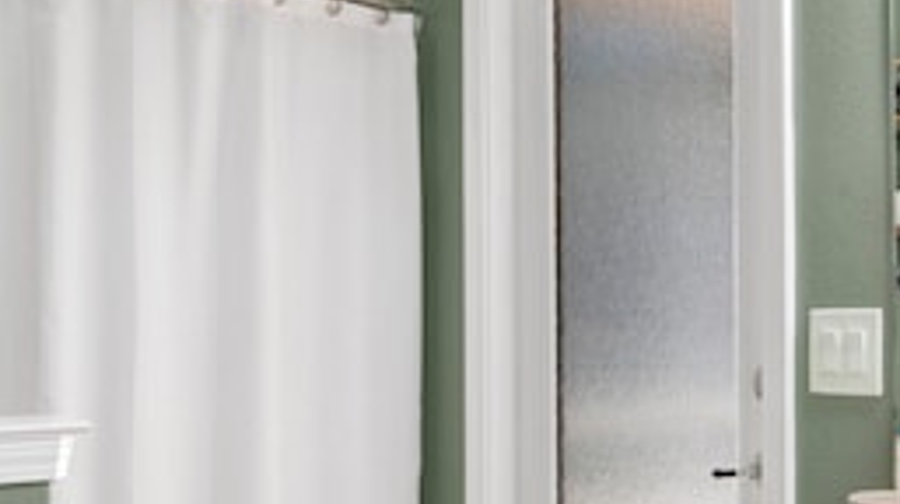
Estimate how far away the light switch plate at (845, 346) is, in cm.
174.3
